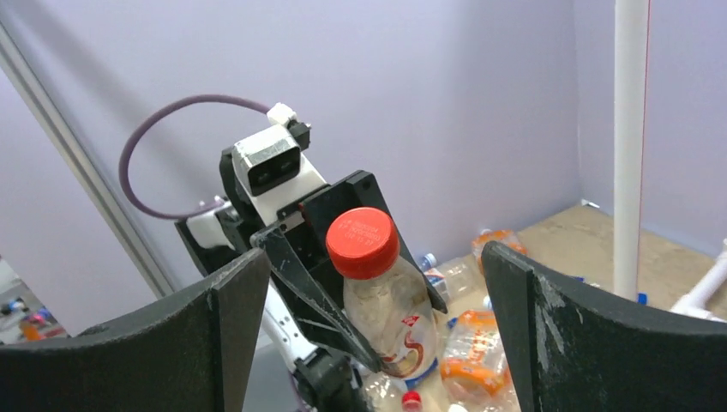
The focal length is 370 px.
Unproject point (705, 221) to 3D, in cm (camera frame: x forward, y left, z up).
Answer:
(66.2, -60.3, -1.9)

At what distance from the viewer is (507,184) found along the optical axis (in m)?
0.908

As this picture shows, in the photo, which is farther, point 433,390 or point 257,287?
point 433,390

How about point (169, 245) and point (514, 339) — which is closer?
point (514, 339)

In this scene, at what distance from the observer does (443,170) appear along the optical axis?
84.6 centimetres

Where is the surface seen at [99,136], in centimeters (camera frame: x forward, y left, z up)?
(63.4, 46.7, 12.8)

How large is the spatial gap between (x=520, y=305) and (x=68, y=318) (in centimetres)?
90.5

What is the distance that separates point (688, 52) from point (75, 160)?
1.045m

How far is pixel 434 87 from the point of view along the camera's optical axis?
0.789 meters

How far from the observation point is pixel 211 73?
66.0cm

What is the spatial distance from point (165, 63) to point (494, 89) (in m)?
0.661

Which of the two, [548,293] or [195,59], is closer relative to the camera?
[548,293]

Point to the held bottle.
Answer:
(385, 300)

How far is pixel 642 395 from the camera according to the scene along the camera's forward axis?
6.1cm

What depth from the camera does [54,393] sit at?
5.3 cm

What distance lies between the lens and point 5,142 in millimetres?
607

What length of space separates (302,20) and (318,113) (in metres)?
0.169

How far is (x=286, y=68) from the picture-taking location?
694 millimetres
